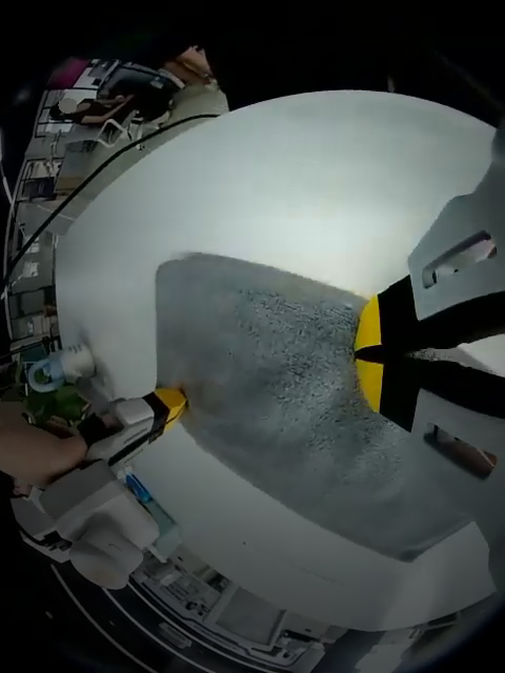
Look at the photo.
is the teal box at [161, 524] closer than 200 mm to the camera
nope

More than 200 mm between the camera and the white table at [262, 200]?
nope

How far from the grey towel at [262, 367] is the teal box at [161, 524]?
697 mm

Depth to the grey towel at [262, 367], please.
148 mm

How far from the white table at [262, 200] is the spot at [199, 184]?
79 mm

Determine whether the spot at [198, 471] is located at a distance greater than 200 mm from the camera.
yep

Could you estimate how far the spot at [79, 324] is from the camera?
538 mm

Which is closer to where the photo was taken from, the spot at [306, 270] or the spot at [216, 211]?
the spot at [306, 270]

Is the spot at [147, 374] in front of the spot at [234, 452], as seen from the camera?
nope

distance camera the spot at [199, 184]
164 mm

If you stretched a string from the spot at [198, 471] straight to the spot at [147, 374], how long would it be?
157 mm

